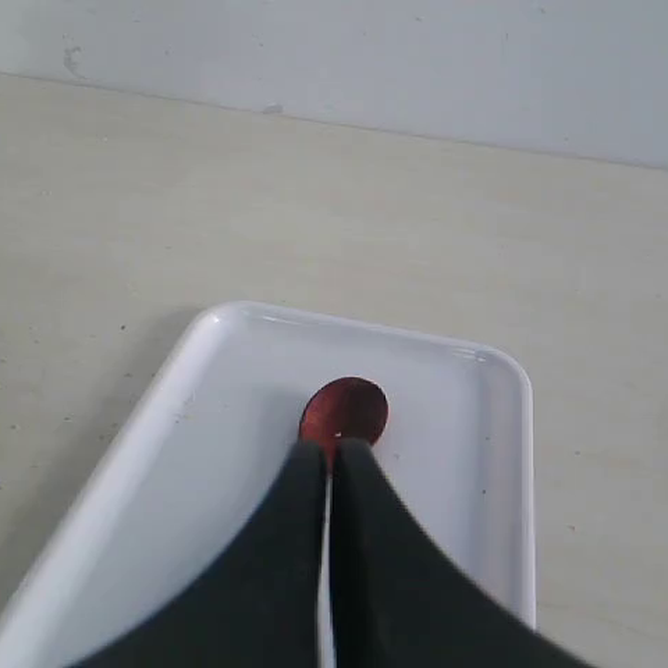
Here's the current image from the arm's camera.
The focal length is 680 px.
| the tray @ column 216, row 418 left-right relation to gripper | left |
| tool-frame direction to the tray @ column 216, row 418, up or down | down |
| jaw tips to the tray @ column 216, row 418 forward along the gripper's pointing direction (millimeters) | 226 |
